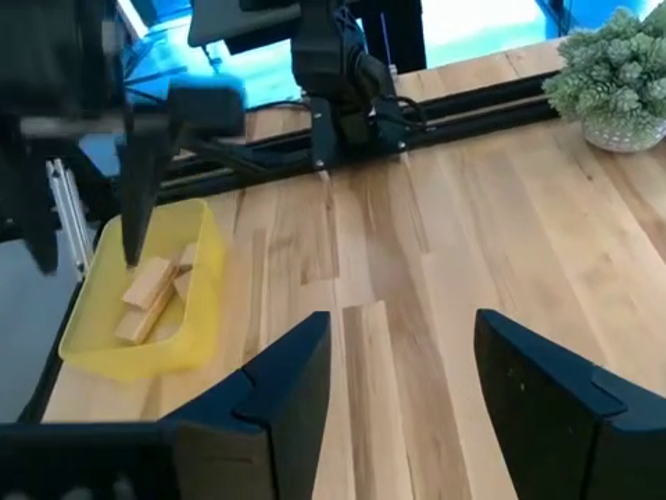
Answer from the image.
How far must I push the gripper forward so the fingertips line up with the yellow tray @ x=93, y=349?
Approximately 28 centimetres.
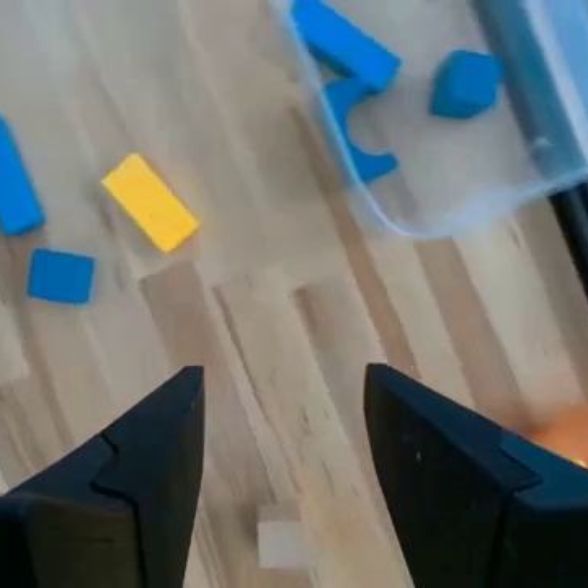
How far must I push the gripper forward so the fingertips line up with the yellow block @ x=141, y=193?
Approximately 24 centimetres.
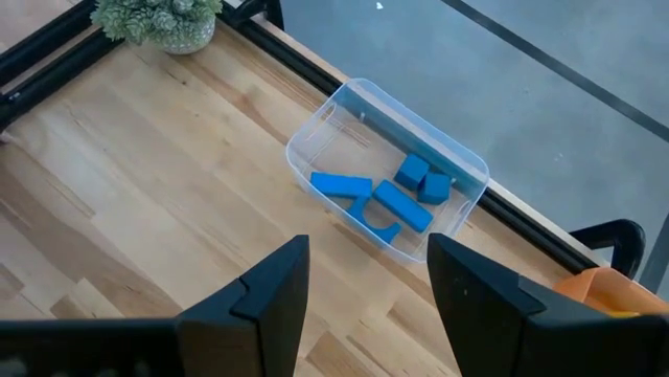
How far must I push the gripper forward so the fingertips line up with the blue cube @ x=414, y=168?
Approximately 31 centimetres.
